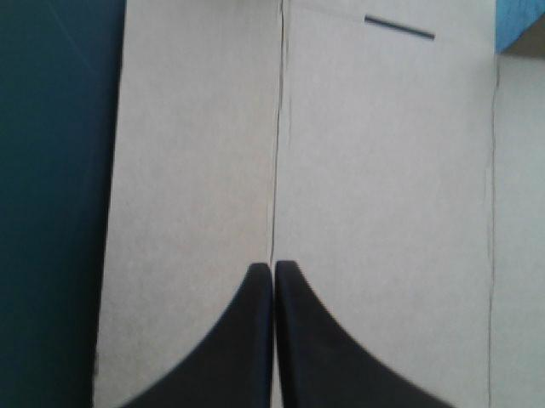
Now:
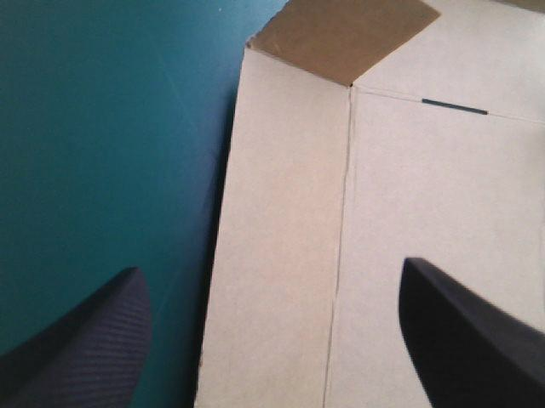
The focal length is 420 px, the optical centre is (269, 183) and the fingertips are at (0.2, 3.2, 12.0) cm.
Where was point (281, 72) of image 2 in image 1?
out of view
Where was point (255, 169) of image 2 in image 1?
[162, 98]
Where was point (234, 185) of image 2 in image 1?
[132, 120]
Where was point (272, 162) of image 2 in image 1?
[185, 90]
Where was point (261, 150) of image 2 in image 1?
[169, 71]
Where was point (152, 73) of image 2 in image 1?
out of view
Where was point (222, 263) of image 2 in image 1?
[120, 231]
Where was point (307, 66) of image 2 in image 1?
out of view
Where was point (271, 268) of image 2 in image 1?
[188, 234]
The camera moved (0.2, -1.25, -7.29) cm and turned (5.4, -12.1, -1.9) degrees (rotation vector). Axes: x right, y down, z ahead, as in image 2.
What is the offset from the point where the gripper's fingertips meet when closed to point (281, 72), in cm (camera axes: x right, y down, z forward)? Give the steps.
In image 1: out of view, so can't triangulate
Depth by eye ≈ 30.7 cm
Right of the camera = (x − centre x) × depth ÷ focal length = (281 − 269) × 30.7 ÷ 420 = 0.9 cm
Down from the camera = (y − centre y) × depth ÷ focal length = (72 − 183) × 30.7 ÷ 420 = -8.1 cm
From the fingertips = (right, down, depth) − fingertips = (0.9, -8.1, 30.7) − (0.2, 3.2, 12.0) = (0.7, -11.3, 18.7) cm
Between the fingers? no
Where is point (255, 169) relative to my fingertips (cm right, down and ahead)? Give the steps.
In image 1: (162, 98)
Lens distortion: small
Without the rotation = (162, 98) rotated by (-5.4, 12.1, 1.9) degrees = (256, 139)
Shift in y = 139 − 169 = -30 px
Pixels from centre = 139 − 183 = -44 px
Depth = (focal length × move down − pixels from centre × move ahead) ÷ shift = (420 × (-1.25) − (-44) × (-7.29)) ÷ (-30) = (-525 − 320.76) ÷ (-30) = -845.76 ÷ (-30) = 28.2 cm
Right of the camera = (x − centre x) × depth ÷ focal length = (255 − 269) × 28.2 ÷ 420 = -0.9 cm
Down from the camera = (y − centre y) × depth ÷ focal length = (169 − 183) × 28.2 ÷ 420 = -0.9 cm
From the fingertips = (right, down, depth) − fingertips = (-0.9, -0.9, 28.2) − (0.2, 3.2, 12.0) = (-1.1, -4.1, 16.2) cm
Between the fingers? no
